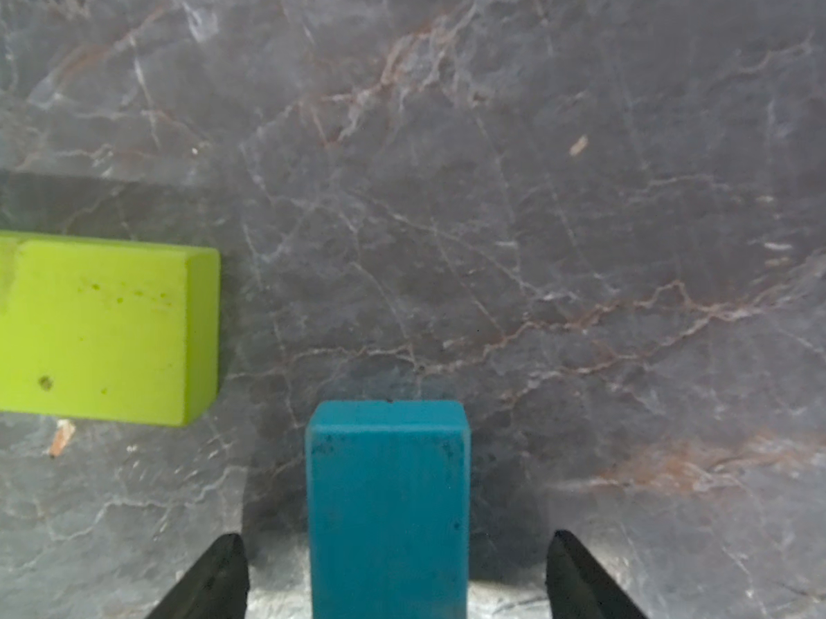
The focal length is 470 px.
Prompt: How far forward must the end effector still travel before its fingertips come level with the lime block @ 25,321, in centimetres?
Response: 1.0 cm or so.

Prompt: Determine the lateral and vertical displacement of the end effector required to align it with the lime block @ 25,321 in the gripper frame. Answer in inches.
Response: Go 2.7 in to the left and 1.9 in up.

